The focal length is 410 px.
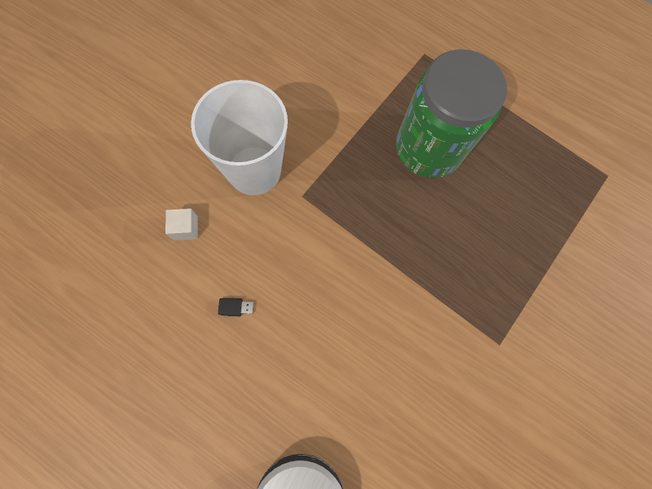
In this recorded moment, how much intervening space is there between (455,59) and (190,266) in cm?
33.5

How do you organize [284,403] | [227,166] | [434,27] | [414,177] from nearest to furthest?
[227,166], [284,403], [414,177], [434,27]

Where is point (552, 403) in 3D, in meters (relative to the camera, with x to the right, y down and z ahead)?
(0.232, 0.163, 0.423)

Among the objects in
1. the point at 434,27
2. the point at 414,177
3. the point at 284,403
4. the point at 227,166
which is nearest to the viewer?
the point at 227,166

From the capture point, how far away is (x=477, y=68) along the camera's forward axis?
0.377 meters

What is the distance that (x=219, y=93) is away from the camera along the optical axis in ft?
1.276

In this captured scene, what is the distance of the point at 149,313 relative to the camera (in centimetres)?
43.0

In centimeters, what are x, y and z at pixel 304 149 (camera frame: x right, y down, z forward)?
(-2.5, -11.2, 48.5)

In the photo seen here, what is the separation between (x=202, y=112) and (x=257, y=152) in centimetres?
10.0

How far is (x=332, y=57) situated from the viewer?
20.43 inches

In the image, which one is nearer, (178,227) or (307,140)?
(178,227)

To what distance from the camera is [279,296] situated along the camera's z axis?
0.440 meters

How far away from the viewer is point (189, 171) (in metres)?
0.472

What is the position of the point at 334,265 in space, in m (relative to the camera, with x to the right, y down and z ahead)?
(0.009, 0.023, 0.451)

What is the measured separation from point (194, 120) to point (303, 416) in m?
0.302

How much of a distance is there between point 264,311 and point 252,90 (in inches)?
8.72

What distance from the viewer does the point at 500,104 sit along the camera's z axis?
1.209ft

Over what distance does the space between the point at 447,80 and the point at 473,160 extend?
0.469 ft

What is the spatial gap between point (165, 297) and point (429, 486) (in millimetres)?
325

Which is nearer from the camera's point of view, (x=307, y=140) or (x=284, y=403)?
(x=284, y=403)

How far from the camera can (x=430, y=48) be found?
20.79 inches

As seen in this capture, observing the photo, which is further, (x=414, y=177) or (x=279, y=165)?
(x=414, y=177)

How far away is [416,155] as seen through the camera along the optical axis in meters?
0.443
